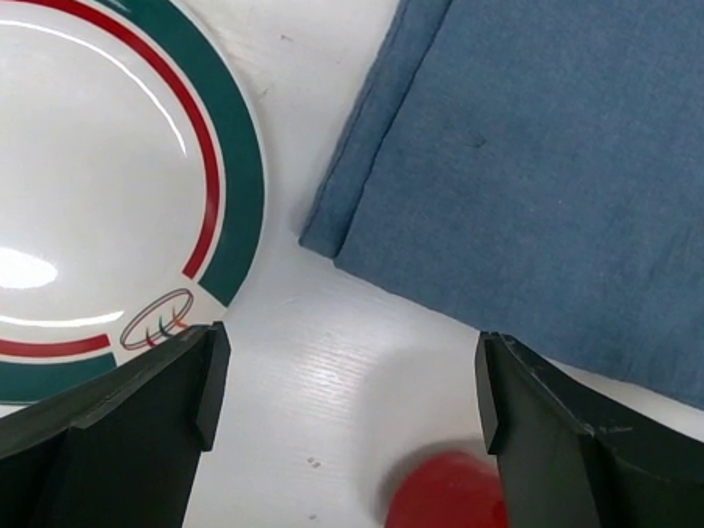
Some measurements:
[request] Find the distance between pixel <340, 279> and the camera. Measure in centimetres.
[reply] approx. 32.6 centimetres
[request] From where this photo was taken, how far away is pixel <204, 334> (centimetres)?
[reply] approx. 14.5 centimetres
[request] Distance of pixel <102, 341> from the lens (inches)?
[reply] approx. 11.6 inches
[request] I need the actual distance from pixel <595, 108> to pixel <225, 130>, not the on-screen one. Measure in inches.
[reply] approx. 7.8 inches
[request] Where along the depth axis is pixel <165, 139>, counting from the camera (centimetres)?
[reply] approx. 28.0 centimetres
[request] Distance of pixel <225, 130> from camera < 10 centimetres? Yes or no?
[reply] no
